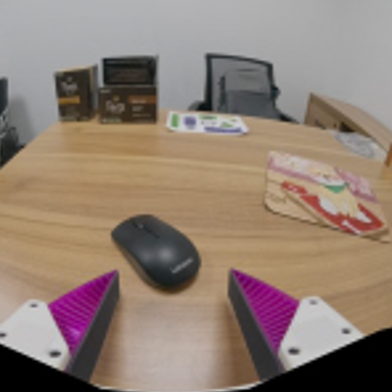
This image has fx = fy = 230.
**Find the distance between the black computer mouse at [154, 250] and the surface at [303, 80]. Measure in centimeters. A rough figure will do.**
188 centimeters

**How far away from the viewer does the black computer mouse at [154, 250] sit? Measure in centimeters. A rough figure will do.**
22 centimeters

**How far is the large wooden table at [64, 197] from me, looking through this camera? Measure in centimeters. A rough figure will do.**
31 centimeters

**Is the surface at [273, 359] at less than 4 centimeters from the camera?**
no

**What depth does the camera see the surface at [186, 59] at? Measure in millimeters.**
1482 millimeters

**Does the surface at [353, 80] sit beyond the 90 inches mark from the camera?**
no

